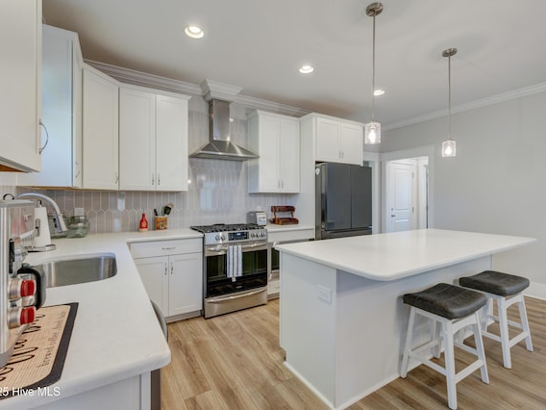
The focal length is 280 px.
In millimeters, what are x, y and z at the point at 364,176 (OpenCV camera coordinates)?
(1323, -409, 3950)

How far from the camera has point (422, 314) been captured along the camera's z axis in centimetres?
184

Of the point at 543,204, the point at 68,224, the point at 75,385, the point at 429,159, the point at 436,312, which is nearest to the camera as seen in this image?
the point at 75,385

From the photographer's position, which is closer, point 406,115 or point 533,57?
point 533,57

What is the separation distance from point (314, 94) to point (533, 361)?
344 centimetres

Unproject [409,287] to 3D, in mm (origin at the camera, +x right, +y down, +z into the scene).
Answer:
(1019, 610, 2029)

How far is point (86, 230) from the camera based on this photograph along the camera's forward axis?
273 cm

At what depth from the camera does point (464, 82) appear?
3260mm

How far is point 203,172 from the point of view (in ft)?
11.8

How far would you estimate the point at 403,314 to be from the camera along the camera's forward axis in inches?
78.4

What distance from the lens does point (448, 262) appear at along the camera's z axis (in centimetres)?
163

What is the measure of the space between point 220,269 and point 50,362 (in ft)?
7.82

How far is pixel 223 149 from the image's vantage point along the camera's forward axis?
3.32 metres

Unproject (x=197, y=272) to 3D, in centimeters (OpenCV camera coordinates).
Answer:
(-79, 71, 296)

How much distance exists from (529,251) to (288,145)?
3.41 metres

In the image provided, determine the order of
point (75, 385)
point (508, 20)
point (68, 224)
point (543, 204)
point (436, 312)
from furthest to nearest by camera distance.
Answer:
point (543, 204)
point (68, 224)
point (508, 20)
point (436, 312)
point (75, 385)

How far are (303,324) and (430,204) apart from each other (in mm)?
3623

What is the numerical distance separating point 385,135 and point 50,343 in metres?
5.54

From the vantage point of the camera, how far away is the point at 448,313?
5.41 feet

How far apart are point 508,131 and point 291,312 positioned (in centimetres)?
383

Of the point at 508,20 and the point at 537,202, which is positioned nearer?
the point at 508,20

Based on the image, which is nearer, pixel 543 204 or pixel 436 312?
pixel 436 312

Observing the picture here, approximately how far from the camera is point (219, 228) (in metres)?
3.18
